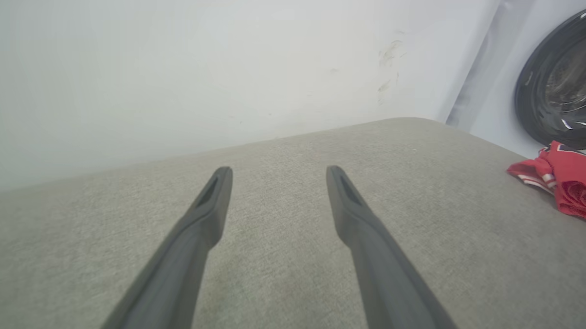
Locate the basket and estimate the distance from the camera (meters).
Not found
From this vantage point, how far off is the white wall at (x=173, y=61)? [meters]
0.381
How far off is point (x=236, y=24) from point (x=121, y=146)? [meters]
0.290
